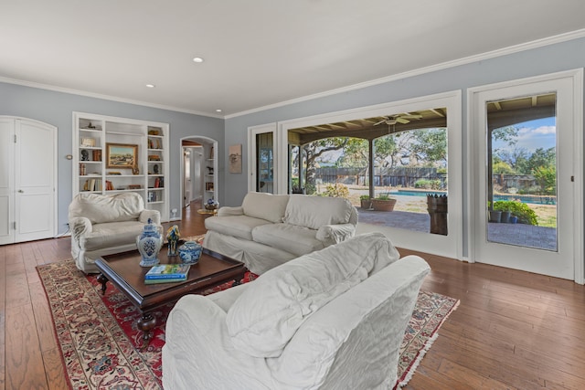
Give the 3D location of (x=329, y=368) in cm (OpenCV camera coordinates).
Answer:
(10, 49, 82)

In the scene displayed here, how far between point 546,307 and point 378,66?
3298mm

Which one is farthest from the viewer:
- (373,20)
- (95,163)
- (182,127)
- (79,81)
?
(182,127)

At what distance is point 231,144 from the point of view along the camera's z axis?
748cm

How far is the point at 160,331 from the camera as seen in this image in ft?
6.95

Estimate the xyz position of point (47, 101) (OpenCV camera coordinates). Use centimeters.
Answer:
(-418, -159, 500)

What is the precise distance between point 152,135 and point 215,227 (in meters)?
3.69

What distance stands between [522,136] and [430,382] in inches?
126

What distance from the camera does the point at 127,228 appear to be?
11.8ft

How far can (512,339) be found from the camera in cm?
204

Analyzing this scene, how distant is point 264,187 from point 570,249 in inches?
205

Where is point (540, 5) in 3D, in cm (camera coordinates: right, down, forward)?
(219, -168, 258)

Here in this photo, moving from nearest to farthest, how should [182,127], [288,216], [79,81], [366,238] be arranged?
1. [366,238]
2. [288,216]
3. [79,81]
4. [182,127]

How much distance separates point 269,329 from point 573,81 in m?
4.09

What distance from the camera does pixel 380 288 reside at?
3.58 ft

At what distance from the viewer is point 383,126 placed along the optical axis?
4719mm

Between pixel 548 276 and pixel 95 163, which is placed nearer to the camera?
pixel 548 276

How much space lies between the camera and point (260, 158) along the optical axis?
6871 millimetres

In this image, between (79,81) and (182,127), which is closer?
(79,81)

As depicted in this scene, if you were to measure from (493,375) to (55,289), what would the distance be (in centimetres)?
365

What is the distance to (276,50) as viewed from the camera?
3559 millimetres

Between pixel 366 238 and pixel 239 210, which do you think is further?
pixel 239 210

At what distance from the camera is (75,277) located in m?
3.16
